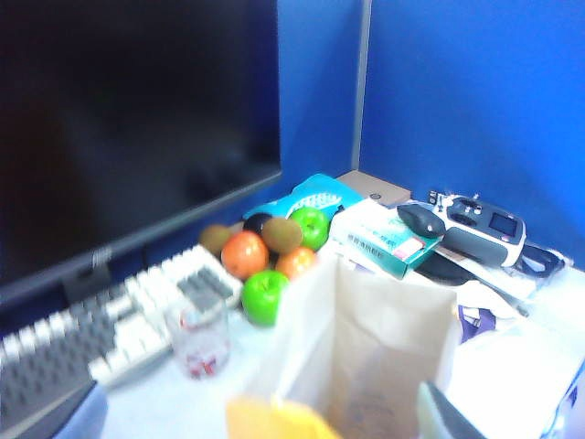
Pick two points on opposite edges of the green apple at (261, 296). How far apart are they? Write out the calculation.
True span ≈ 8.2 cm
Opposite edges: (253, 322), (270, 270)
Apparent span = √((270 - 253)² + (322 - 270)²) = 55 px
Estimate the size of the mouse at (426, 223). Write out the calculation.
True span ≈ 8.9 cm
Opposite edges: (397, 207), (444, 233)
Apparent span = √((444 - 397)² + (233 - 207)²) = 54 px
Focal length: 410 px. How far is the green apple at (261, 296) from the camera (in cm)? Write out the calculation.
Distance from the camera = focal length × true span / apparent span = 410 × 8.2 / 55 = 61.1 cm
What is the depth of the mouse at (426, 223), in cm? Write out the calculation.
Distance from the camera = focal length × true span / apparent span = 410 × 8.9 / 54 = 67.6 cm
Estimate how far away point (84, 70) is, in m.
0.427
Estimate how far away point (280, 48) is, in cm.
75.4
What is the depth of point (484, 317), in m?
0.607
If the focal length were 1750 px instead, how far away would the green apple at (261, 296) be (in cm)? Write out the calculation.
Distance from the camera = focal length × true span / apparent span = 1750 × 8.2 / 55 = 260.9 cm
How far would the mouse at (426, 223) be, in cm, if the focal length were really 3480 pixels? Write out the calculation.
Distance from the camera = focal length × true span / apparent span = 3480 × 8.9 / 54 = 573.6 cm
